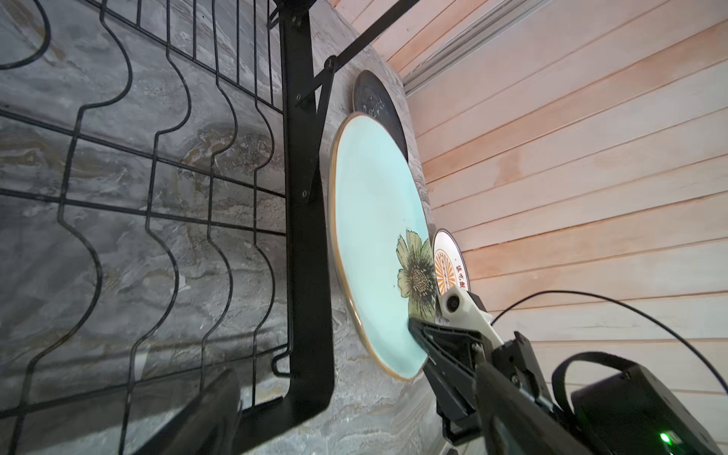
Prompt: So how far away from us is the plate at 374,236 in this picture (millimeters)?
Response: That's 205 millimeters.

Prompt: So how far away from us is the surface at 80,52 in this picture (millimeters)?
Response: That's 170 millimeters.

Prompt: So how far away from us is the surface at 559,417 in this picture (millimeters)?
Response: That's 214 millimeters.

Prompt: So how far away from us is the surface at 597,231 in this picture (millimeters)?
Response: That's 484 millimeters.

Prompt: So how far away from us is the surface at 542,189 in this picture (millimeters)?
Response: That's 536 millimeters.

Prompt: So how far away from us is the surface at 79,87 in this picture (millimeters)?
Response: That's 165 millimeters.

